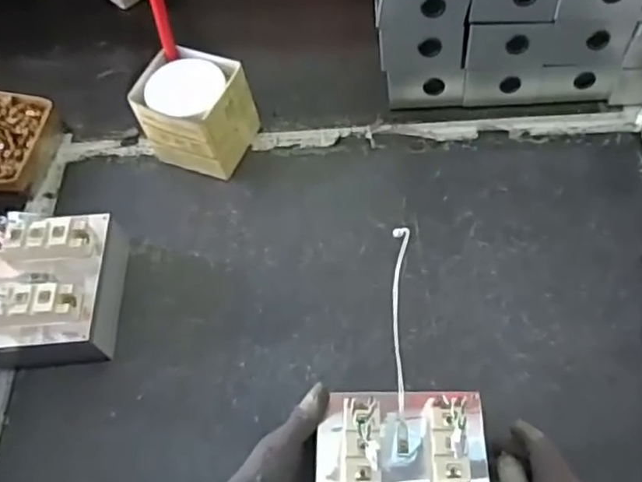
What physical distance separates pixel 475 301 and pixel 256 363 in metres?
0.264

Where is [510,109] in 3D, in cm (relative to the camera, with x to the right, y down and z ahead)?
(27.4, -19.0, 84.1)

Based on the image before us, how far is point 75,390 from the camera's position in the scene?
2.286 ft

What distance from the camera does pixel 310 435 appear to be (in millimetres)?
554

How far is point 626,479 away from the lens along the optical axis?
1.857ft

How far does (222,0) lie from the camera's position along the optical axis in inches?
39.28

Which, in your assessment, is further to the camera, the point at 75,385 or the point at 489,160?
the point at 489,160

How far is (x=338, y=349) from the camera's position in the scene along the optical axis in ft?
2.260

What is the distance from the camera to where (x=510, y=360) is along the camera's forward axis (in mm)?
648

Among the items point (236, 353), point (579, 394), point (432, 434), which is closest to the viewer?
point (432, 434)

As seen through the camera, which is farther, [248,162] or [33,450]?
[248,162]

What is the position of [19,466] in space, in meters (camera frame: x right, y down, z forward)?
(-0.305, 0.234, 0.663)

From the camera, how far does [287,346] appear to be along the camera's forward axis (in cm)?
69.8

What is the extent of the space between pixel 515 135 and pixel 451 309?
28.6 cm

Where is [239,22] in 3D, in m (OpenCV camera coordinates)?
(-0.118, -0.332, 0.965)

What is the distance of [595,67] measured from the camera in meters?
0.797

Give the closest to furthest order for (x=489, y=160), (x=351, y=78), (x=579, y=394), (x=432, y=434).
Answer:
(x=432, y=434)
(x=579, y=394)
(x=489, y=160)
(x=351, y=78)

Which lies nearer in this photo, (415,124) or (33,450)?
(33,450)

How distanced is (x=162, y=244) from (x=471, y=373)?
0.411 metres

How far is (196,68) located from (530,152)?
17.48 inches

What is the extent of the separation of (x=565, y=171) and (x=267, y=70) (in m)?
0.455

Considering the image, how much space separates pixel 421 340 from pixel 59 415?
0.398 meters

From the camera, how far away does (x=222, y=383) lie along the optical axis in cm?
68.5
